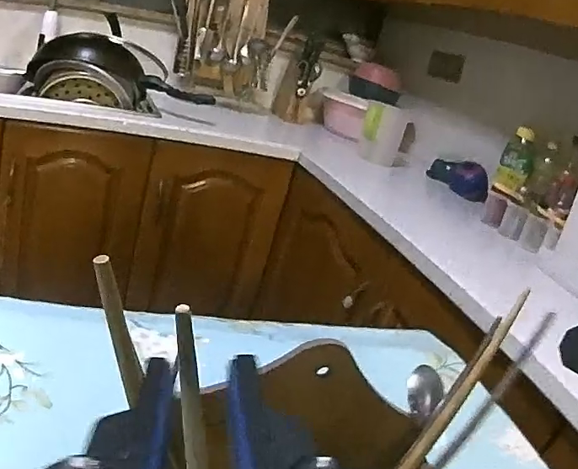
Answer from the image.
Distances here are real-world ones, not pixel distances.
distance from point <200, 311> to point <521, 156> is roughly 936 millimeters
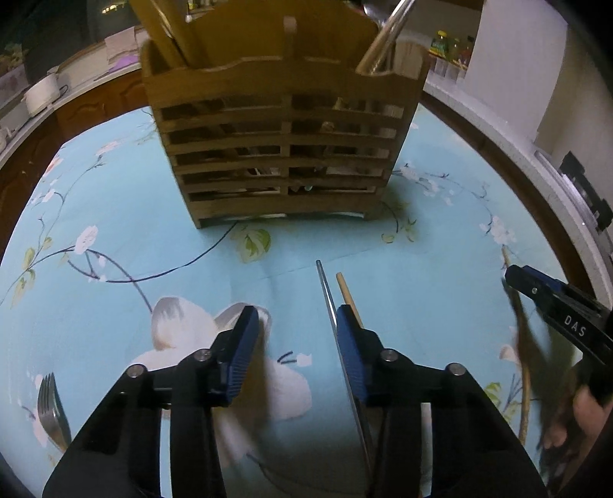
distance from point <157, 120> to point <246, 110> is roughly 49 millimeters
